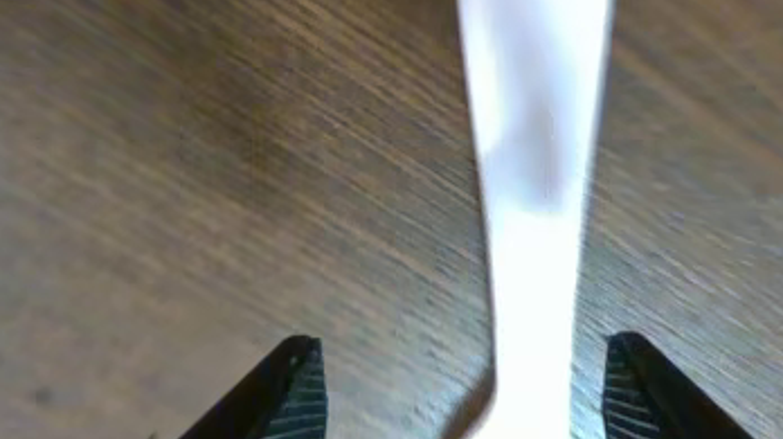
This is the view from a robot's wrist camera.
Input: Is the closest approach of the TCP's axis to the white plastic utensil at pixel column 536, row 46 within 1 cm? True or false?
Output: False.
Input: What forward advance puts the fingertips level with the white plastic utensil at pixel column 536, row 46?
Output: Roughly 2.8 cm.
